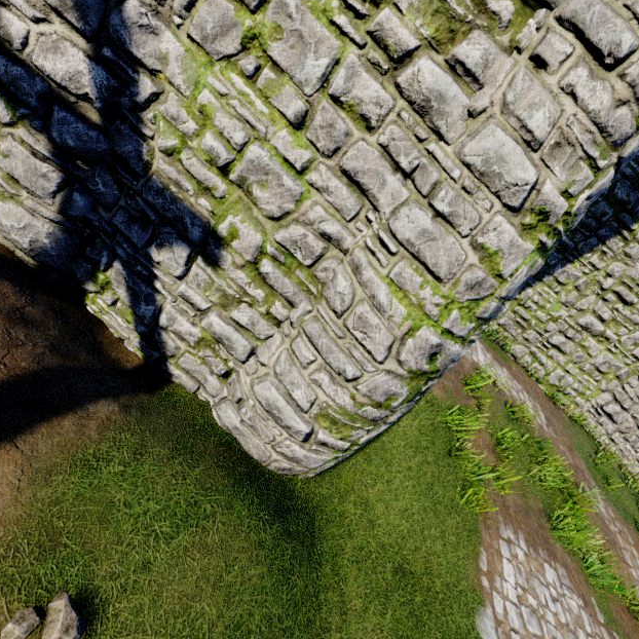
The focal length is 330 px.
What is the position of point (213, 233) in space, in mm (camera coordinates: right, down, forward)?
(-1107, -892, 3401)

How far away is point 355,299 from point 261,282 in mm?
1083

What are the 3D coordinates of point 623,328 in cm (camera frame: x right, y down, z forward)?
(1024, 29, 1118)

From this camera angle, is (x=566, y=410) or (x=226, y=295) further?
(x=566, y=410)

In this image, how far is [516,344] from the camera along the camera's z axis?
11899mm

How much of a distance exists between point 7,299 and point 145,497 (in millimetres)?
2473

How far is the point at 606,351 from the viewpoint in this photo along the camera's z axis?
11.6 meters

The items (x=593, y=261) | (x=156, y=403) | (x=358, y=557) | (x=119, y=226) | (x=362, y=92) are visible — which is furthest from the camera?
(x=593, y=261)

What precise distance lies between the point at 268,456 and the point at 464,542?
3.47m

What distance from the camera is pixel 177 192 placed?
331cm

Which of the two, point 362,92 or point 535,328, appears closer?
point 362,92

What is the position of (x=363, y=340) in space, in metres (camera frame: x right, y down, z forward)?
(0.41, 0.20, 3.13)

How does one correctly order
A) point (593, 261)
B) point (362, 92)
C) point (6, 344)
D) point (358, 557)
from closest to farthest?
point (362, 92), point (6, 344), point (358, 557), point (593, 261)

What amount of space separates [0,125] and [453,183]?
4375 millimetres

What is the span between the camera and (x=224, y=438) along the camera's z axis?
4.02 meters

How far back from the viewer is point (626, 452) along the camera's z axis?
1293 cm

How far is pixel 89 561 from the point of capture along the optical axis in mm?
2342

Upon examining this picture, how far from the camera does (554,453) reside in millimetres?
8085

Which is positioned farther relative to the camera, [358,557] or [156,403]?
[358,557]

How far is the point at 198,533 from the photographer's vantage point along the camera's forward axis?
287cm

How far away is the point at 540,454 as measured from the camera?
8248 mm

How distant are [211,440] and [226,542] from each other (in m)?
1.14

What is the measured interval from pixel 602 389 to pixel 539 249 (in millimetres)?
12858
